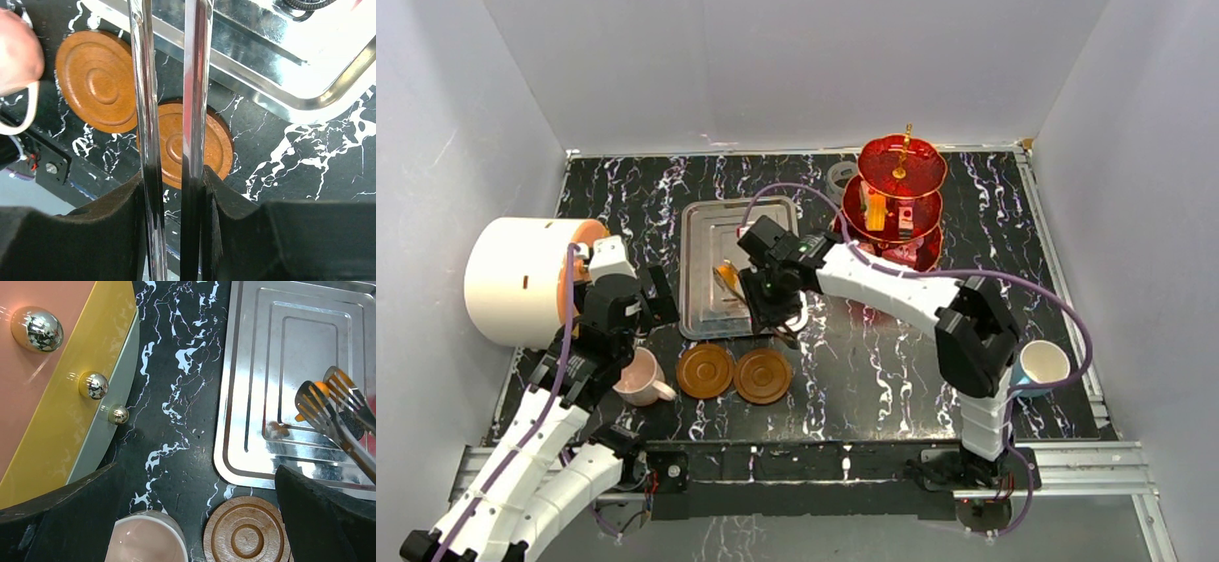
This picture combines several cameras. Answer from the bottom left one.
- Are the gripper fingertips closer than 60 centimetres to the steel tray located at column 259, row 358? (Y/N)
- Y
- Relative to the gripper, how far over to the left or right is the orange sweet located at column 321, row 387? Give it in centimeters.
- right: 12.7 centimetres
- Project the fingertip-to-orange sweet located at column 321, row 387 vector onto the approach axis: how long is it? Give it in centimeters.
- 13.1 centimetres
